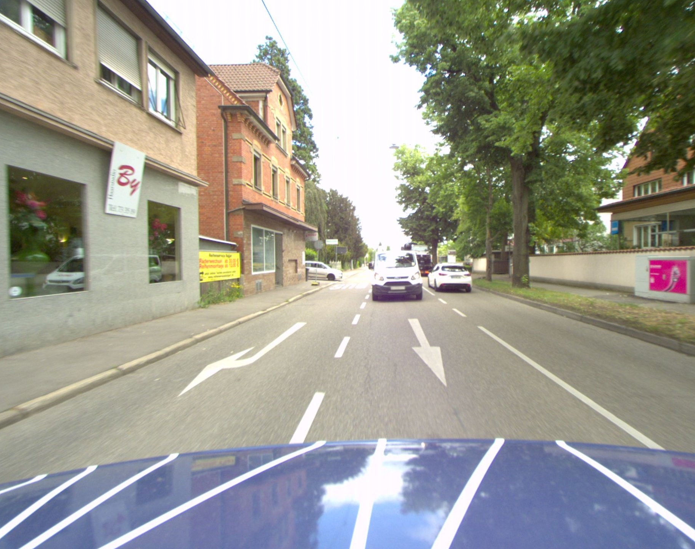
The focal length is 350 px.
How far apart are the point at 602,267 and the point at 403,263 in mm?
9413

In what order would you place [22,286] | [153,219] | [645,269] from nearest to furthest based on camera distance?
[22,286] < [153,219] < [645,269]

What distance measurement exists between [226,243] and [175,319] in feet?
16.8

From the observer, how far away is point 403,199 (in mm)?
44262

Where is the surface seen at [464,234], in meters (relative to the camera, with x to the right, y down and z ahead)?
(13.12, -4.45, 37.44)

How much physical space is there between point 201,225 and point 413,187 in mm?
35758

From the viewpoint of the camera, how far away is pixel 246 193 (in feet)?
49.3

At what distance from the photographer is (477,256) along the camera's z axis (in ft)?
117

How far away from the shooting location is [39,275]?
6.75 m

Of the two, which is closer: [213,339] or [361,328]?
[213,339]

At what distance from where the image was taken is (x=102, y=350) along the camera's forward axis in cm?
690

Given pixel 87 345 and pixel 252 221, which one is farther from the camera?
pixel 252 221

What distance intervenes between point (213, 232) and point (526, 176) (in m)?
13.8

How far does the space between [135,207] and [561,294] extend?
1520 centimetres

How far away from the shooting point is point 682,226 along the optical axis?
55.3 ft

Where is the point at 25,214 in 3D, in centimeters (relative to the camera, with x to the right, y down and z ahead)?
(-534, -101, 640)

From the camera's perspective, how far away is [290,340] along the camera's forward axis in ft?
25.9

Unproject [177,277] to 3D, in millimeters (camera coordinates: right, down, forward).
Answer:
(-4730, 80, 10387)

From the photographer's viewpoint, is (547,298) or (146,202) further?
(547,298)

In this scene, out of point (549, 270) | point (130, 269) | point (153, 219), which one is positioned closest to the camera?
point (130, 269)

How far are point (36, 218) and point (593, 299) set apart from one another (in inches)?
623

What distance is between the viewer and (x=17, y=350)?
239 inches

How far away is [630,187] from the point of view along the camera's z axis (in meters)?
24.9
